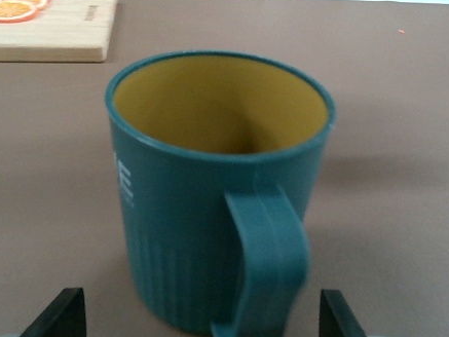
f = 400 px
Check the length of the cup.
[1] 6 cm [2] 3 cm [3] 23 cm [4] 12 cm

4

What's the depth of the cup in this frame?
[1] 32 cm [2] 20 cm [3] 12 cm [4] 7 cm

3

